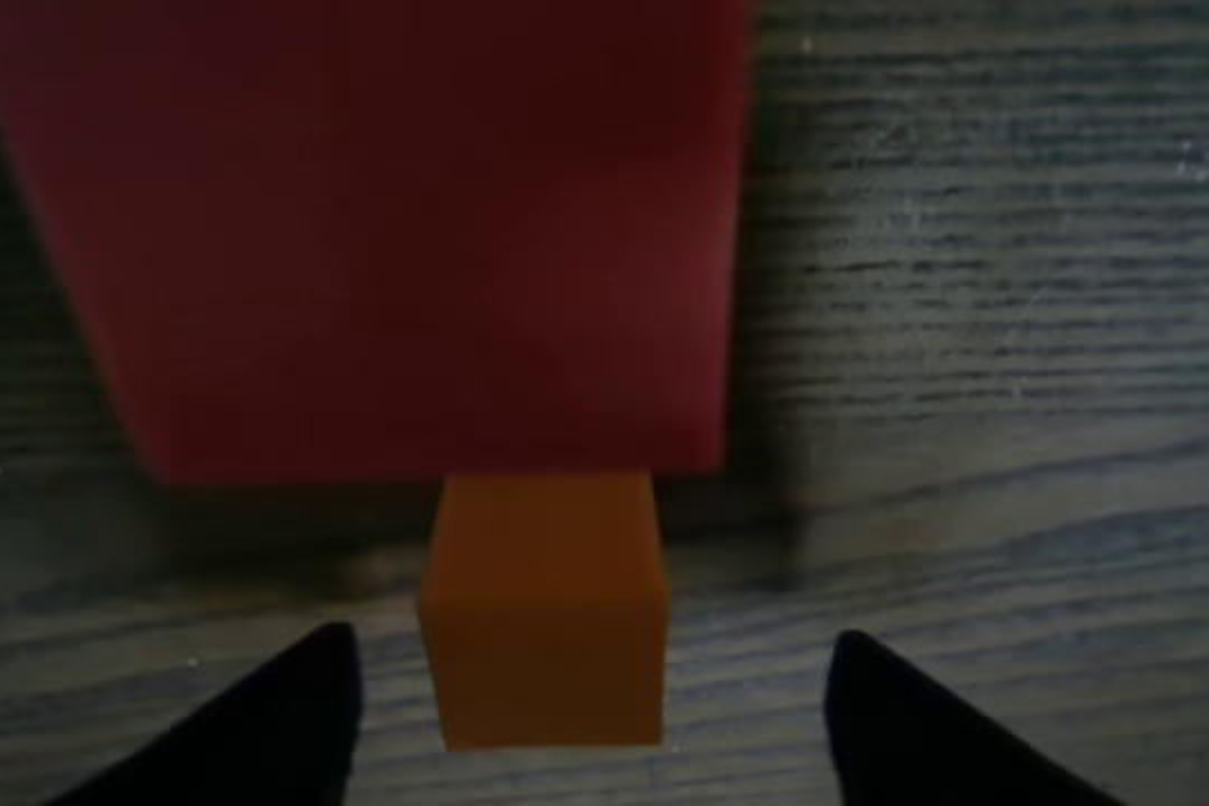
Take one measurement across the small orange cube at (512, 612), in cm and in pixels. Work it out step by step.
Actual size ≈ 2.5 cm
Edge pixels: (419, 614), (670, 609)
Apparent size = √((670 - 419)² + (614 - 609)²) = 251 px
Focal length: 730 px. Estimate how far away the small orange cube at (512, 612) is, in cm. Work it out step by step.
Distance from the camera = focal length · actual size / apparent size = 730 · 2.5 / 251 = 7.3 cm
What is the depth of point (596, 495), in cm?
8.1
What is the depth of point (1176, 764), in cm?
13.2
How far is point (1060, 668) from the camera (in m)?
0.119
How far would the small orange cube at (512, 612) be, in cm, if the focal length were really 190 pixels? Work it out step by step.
Distance from the camera = focal length · actual size / apparent size = 190 · 2.5 / 251 = 1.9 cm
